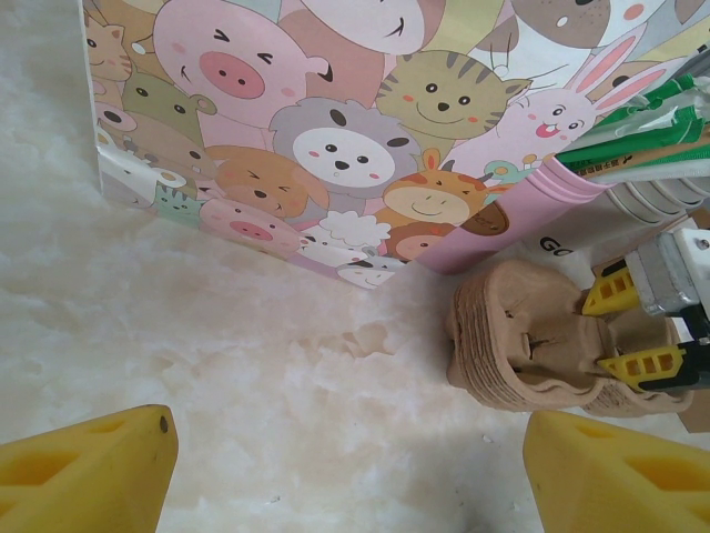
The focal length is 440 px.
Distance of the point at (622, 189) from camera < 0.2 m?
No
Please tell me the depth of the point at (585, 254) as seen from the camera.
0.505 m
The point at (18, 138) — depth?
0.283 m
